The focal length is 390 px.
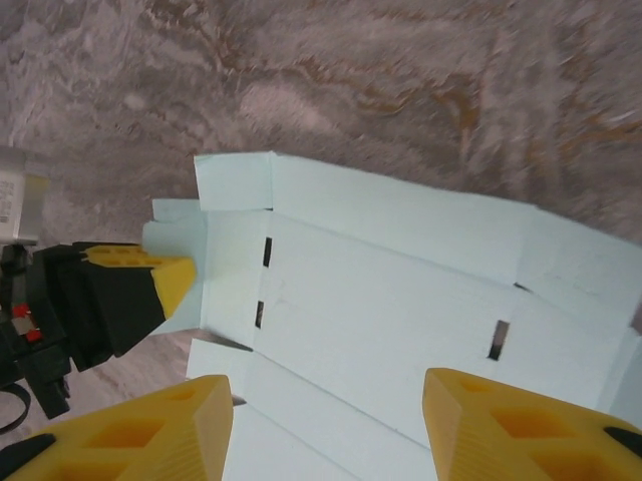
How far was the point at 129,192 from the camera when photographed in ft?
1.178

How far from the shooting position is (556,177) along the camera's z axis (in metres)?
0.177

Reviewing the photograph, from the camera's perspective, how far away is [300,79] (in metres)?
0.254

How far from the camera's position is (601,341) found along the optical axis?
16.8 centimetres

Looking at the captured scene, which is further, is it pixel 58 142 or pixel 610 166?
pixel 58 142

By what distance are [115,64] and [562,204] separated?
0.393 metres

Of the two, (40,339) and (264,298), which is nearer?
(40,339)

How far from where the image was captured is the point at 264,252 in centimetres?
26.8

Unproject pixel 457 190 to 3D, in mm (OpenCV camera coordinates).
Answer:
(70, -26, 201)

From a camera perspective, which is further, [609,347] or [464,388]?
[609,347]

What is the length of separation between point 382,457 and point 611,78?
0.726 feet

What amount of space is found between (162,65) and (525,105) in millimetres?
290

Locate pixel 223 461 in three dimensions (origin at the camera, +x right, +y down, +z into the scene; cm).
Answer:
(-2.2, 5.0, 8.8)

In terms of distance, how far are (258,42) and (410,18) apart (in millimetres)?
112

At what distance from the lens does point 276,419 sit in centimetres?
26.6

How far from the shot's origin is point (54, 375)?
7.63 inches

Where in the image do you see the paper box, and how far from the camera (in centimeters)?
[381,291], 22.4 centimeters

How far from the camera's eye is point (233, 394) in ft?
0.947
